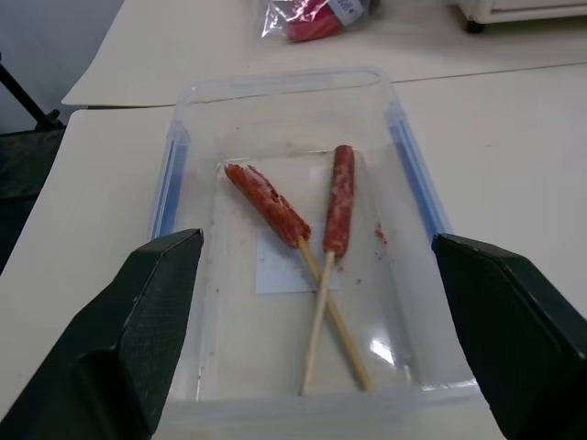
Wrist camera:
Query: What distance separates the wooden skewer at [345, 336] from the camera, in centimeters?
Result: 19.2 centimeters.
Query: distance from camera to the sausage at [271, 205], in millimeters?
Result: 240 millimeters.
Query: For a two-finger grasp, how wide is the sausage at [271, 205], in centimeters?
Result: 1.8 centimeters.
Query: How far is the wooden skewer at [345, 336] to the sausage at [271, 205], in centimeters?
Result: 9.6 centimeters.
